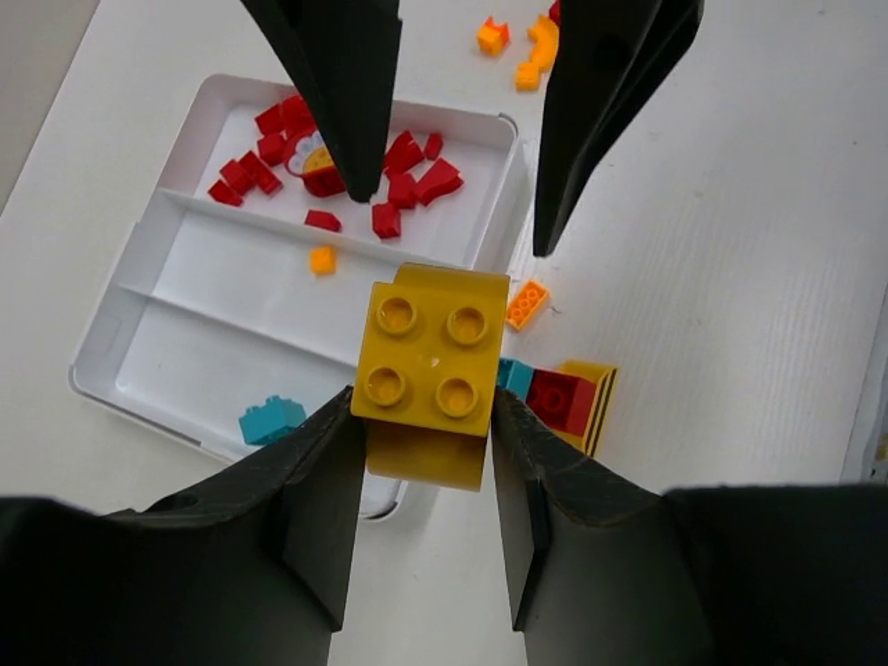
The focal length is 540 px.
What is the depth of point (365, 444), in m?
0.139
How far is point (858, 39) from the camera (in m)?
0.348
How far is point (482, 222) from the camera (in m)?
0.377
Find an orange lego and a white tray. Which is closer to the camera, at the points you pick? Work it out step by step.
Orange lego: at (525, 305), depth ≈ 35.8 cm
White tray: at (214, 319), depth ≈ 40.8 cm
Comparison: 35.8 < 40.8
Closer to the camera: orange lego
